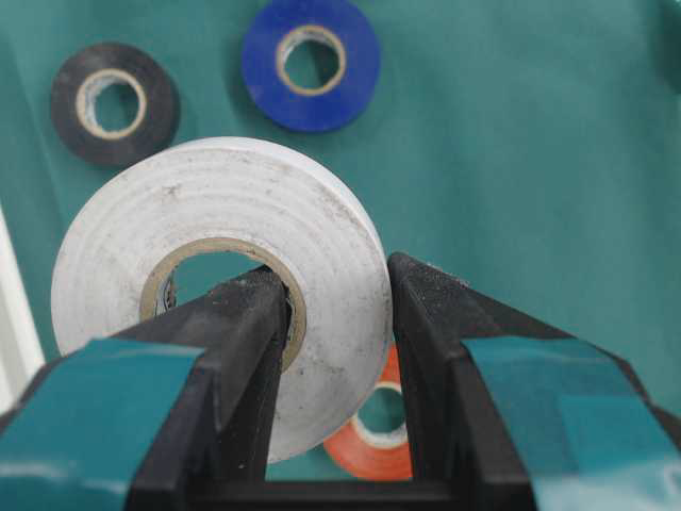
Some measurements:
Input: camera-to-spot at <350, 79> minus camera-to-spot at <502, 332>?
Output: ~26.0 centimeters.
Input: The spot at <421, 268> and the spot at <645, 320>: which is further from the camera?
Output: The spot at <645, 320>.
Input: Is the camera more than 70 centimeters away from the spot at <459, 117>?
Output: Nope.
